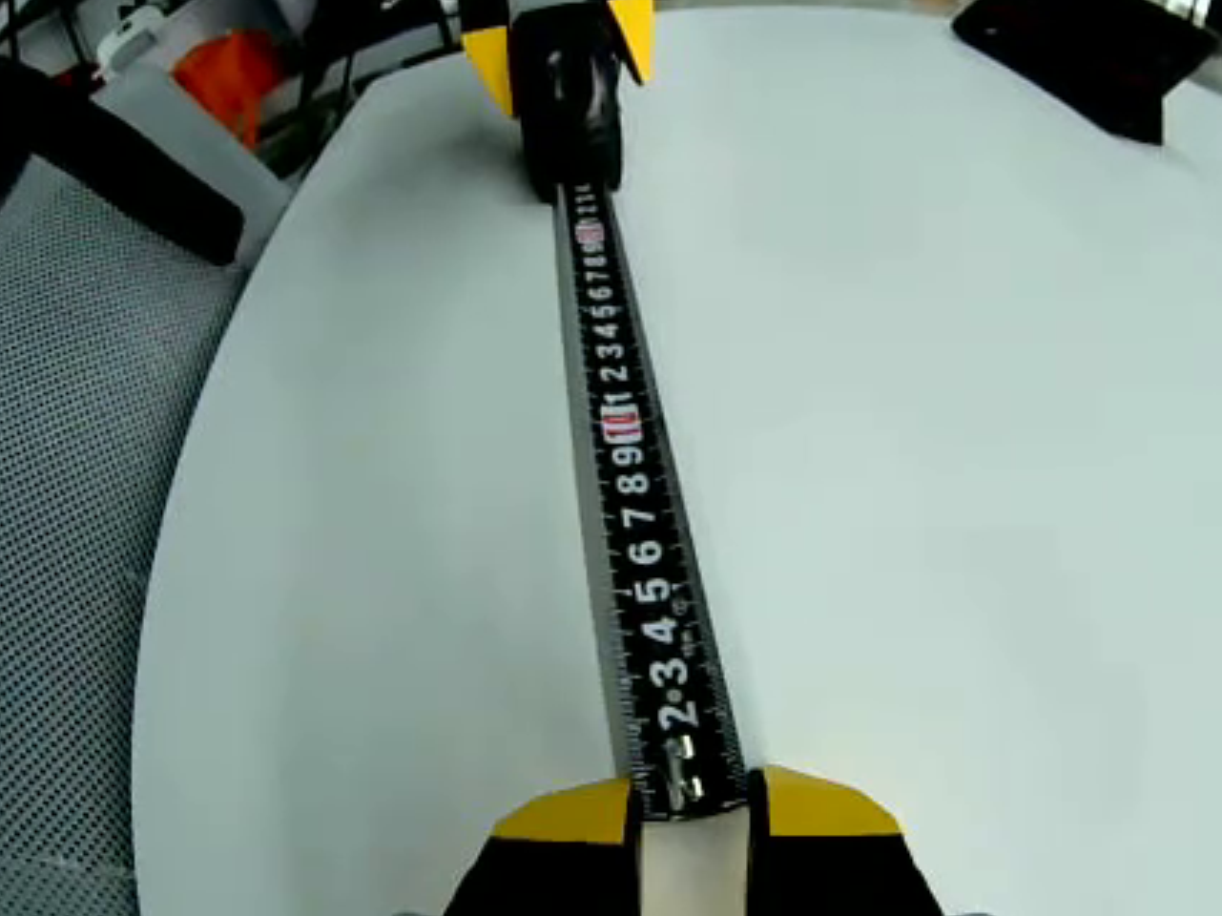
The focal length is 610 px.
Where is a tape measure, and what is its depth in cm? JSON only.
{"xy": [662, 656], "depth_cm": 13.2}
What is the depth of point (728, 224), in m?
0.236
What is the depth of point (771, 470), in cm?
17.0
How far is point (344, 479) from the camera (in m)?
0.176
